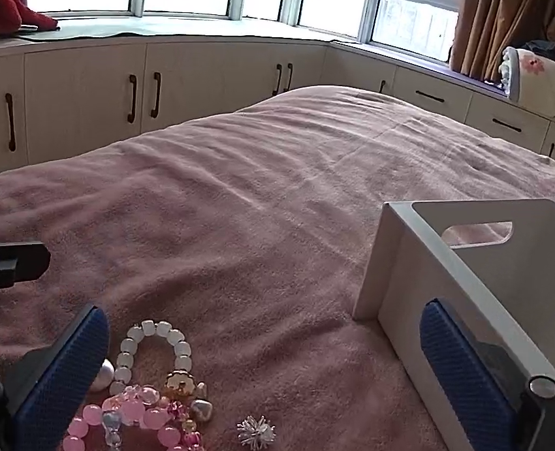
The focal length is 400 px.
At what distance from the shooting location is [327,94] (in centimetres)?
76.9

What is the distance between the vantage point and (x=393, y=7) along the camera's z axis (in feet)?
6.76

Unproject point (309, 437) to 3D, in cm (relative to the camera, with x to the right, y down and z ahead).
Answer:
(1.8, 11.8, 20.0)

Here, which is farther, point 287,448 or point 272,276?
point 272,276

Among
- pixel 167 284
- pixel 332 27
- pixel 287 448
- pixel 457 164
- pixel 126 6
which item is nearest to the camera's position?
pixel 287 448

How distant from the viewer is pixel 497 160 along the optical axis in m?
0.62

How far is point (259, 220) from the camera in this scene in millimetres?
363

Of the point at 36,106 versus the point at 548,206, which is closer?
the point at 548,206

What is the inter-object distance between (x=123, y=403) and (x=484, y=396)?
0.581 ft

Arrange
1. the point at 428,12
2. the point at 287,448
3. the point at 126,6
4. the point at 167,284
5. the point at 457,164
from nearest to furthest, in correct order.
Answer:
1. the point at 287,448
2. the point at 167,284
3. the point at 457,164
4. the point at 126,6
5. the point at 428,12

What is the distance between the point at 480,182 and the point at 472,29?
166.4cm

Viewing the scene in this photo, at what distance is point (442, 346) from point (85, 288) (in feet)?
0.78

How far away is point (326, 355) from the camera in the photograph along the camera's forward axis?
254 millimetres

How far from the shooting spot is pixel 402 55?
1977 millimetres

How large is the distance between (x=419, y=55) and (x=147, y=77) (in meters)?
1.71

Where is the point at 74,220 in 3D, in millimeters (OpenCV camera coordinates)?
(-172, -1, 311)

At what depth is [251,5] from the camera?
2.13 m

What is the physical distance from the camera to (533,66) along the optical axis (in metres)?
1.26

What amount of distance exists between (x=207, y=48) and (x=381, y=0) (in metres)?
1.50

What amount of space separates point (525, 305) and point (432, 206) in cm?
15.7

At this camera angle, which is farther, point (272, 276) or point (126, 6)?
point (126, 6)

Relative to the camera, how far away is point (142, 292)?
0.26m

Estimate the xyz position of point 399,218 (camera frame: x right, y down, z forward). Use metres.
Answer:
(0.074, -0.003, 0.235)
